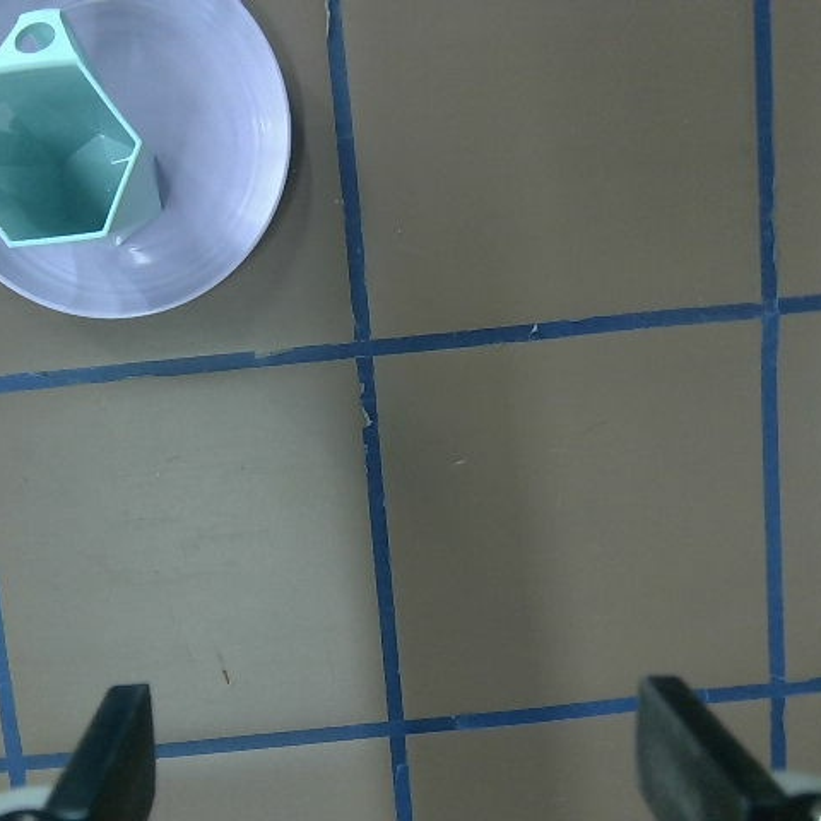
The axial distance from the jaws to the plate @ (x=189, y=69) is 12 inches.
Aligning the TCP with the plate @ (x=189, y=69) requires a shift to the left.
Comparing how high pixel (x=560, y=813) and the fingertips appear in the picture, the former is lower.
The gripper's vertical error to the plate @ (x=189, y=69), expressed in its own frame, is 9 inches up.
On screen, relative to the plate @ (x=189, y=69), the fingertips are lower.
